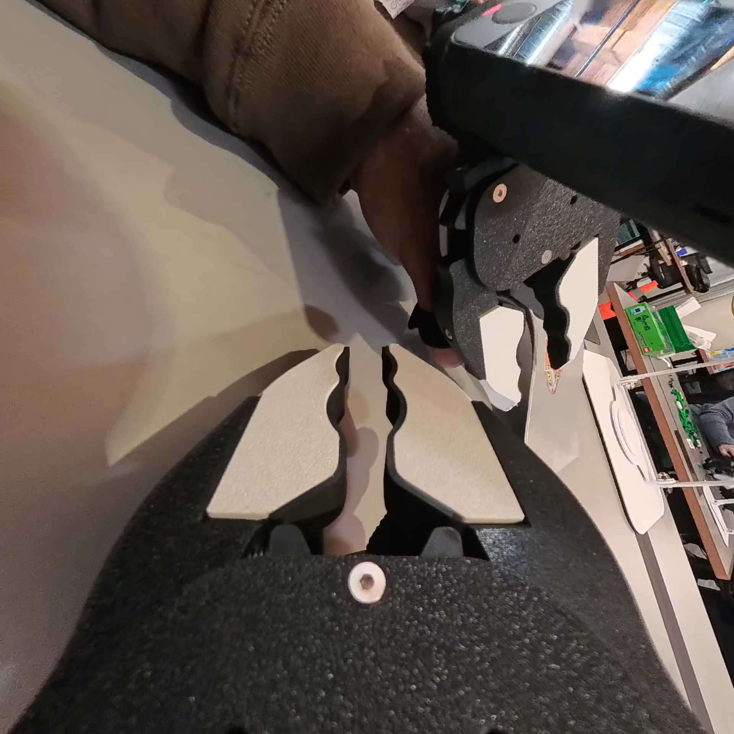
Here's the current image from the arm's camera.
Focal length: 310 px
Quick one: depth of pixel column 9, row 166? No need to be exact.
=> Around 11 cm
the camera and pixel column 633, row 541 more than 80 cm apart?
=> No
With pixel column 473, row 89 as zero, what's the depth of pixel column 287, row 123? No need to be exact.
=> Around 6 cm
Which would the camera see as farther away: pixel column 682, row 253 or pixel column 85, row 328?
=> Pixel column 682, row 253
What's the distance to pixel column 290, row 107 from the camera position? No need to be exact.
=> Around 14 cm
